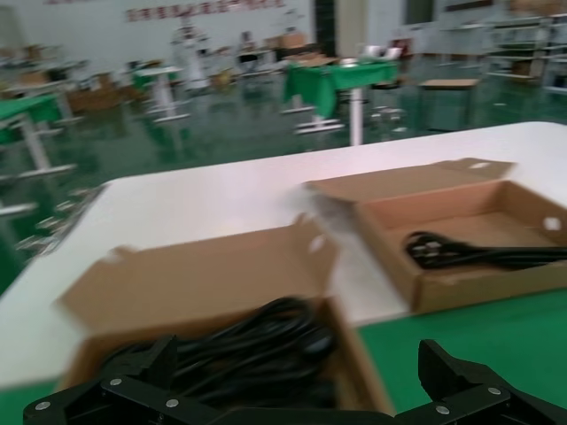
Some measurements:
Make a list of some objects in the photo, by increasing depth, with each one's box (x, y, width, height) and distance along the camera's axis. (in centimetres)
1. black cable: [102, 298, 233, 110], 31.3 cm
2. green tablecloth: [361, 290, 206, 122], 33.9 cm
3. open cardboard box: [59, 217, 334, 196], 41.4 cm
4. black cable: [405, 232, 162, 38], 43.6 cm
5. open cardboard box: [310, 158, 257, 155], 53.2 cm
6. wooden top stool: [418, 79, 62, 53], 243.3 cm
7. green tablecloth: [284, 62, 114, 56], 269.4 cm
8. open cardboard box: [284, 53, 54, 14], 328.3 cm
9. metal shelf rack: [484, 14, 83, 73], 456.4 cm
10. green tablecloth: [133, 72, 46, 18], 555.5 cm

